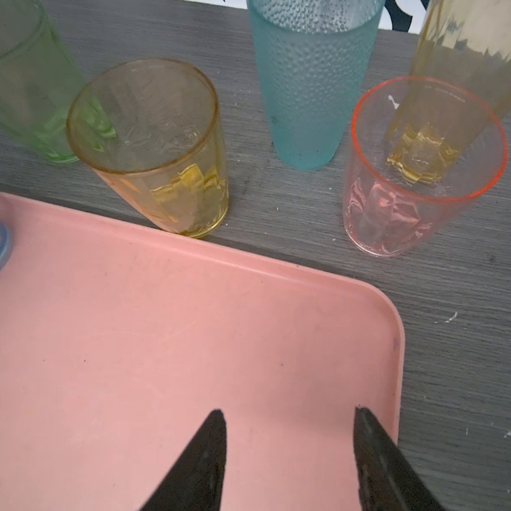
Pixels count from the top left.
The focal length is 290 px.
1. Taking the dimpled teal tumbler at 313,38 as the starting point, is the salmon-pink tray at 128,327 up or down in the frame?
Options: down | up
down
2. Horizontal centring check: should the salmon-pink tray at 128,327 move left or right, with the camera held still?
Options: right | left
right
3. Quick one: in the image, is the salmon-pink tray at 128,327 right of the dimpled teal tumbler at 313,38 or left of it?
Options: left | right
left
